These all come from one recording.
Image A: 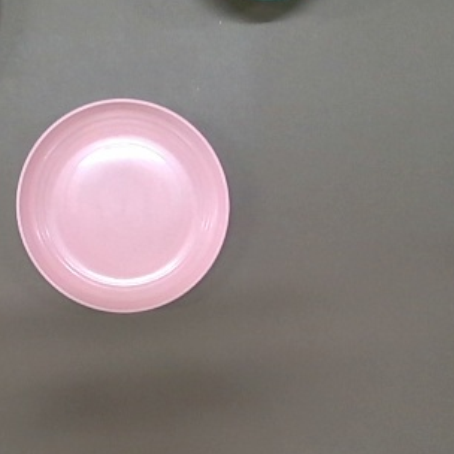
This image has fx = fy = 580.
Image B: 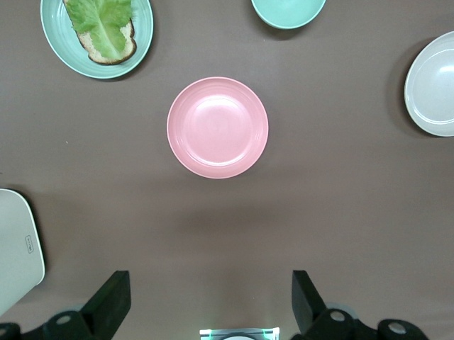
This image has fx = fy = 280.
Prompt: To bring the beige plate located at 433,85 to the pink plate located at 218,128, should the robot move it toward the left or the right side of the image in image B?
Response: left

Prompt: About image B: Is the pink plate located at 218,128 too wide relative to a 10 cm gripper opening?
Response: yes

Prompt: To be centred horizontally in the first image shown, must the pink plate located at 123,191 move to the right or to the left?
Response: right

